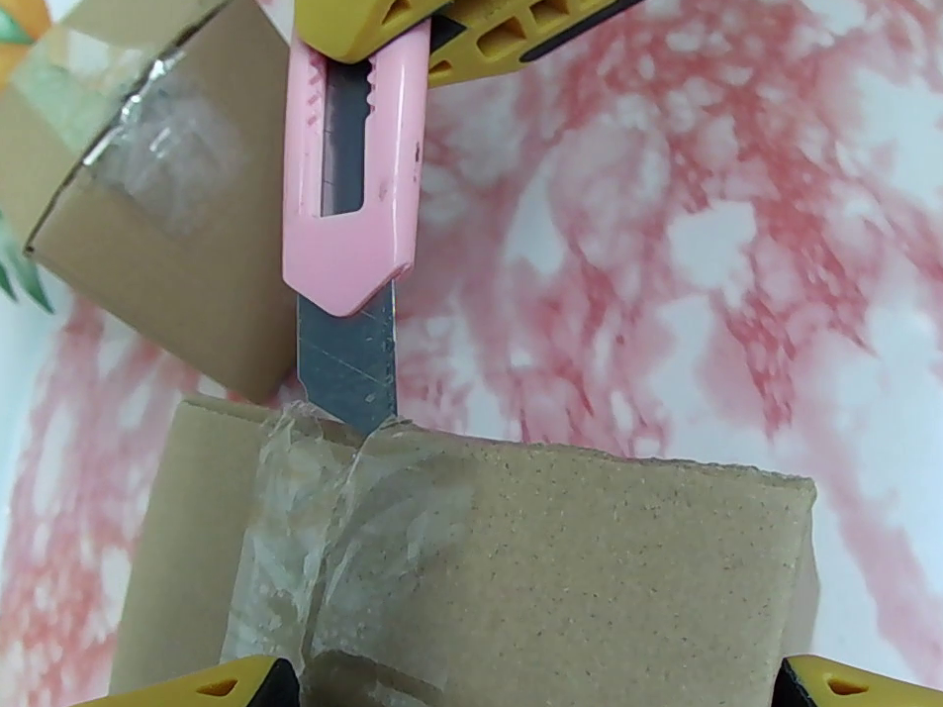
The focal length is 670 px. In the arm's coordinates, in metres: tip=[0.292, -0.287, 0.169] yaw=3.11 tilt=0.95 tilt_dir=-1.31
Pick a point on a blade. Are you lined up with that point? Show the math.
Blade: at (345, 364)
Spot straight below the gripper: (492, 678)
Offset right in the picture ≈ -0.021 m
Offset up in the picture ≈ 0.049 m
Picture right, in the arm's axes = (cos(yaw), sin(yaw)) = (cos(3.11), sin(3.11)) = (-1.000, 0.032)
Picture up, in the arm's axes = (-sin(yaw), cos(yaw)) = (-0.032, -1.000)
Move = offset right * picture right + offset up * picture up = -0.021 * (-1.000, 0.032) + 0.049 * (-0.032, -1.000) = (0.019, -0.050) m
Goal = tip + move = (0.292, -0.287) + (0.019, -0.050) = (0.311, -0.337) m
Length of the move = sqrt(0.019^2 + (-0.050)^2) = 0.053 m
Lined up (within 0.02 m)? 0.053 >= 0.02, so no
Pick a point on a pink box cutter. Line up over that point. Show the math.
Pink box cutter: at (356, 157)
Spot straight below the gripper: (492, 678)
Offset right in the picture ≈ -0.016 m
Offset up in the picture ≈ 0.082 m
Picture right, in the arm's axes = (cos(yaw), sin(yaw)) = (cos(3.11), sin(3.11)) = (-1.000, 0.032)
Picture up, in the arm's axes = (-sin(yaw), cos(yaw)) = (-0.032, -1.000)
Move = offset right * picture right + offset up * picture up = -0.016 * (-1.000, 0.032) + 0.082 * (-0.032, -1.000) = (0.013, -0.083) m
Goal = tip + move = (0.292, -0.287) + (0.013, -0.083) = (0.305, -0.370) m
Length of the move = sqrt(0.013^2 + (-0.083)^2) = 0.084 m
Lined up to begin with (within 0.02 m)? 0.084 >= 0.02, so no
